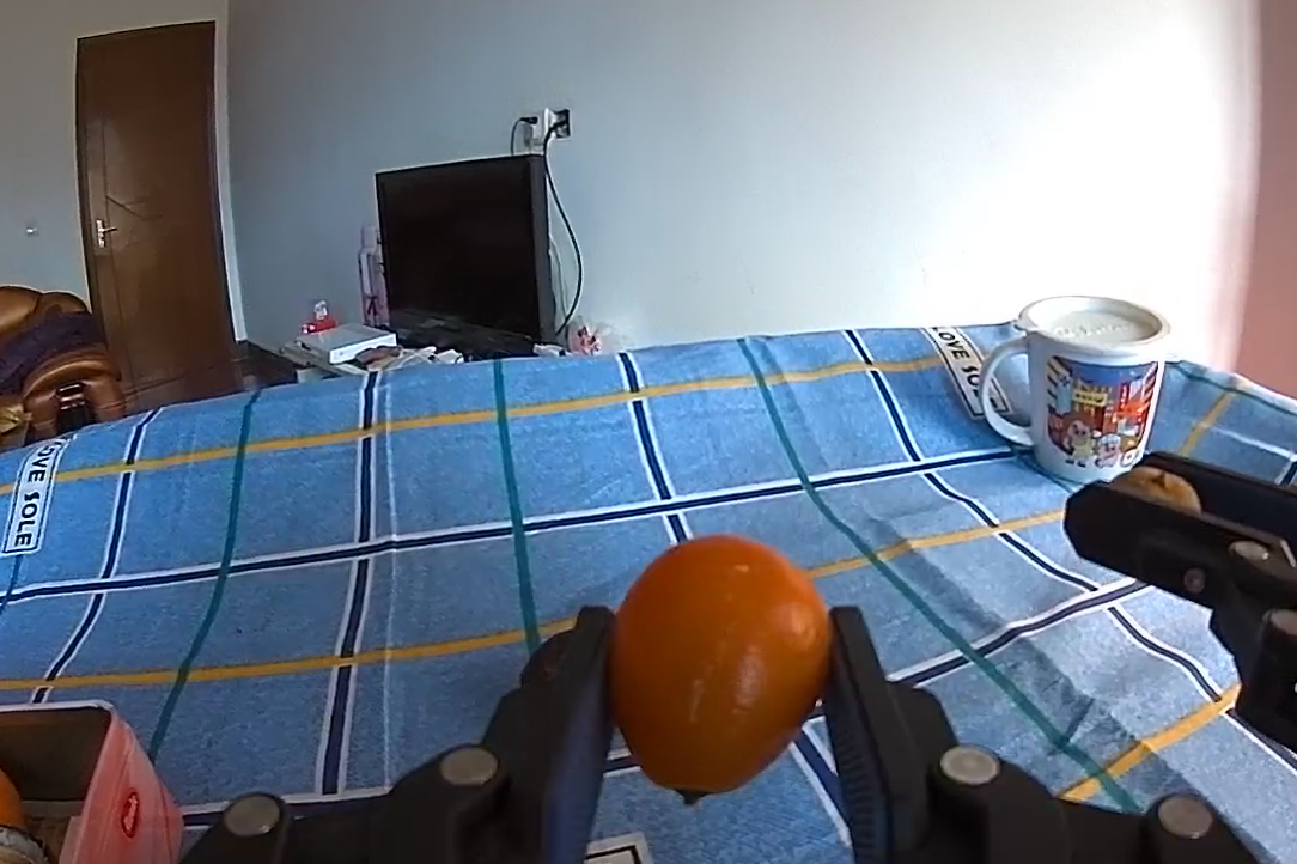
I'm wondering whether the orange located at 723,631 is less wide than 1 centimetre.
=> no
how far apart the blue plaid cloth located at 304,588 and the printed mug located at 1095,356
Answer in centimeters. No need to be exact. Spell it out.
=> forty-two centimetres
Depth reading at the orange located at 723,631? Answer in centimeters. No need to be exact. Spell it out.
=> ten centimetres
Of the blue plaid cloth and the printed mug, which sits deeper in the scene?
=> the printed mug
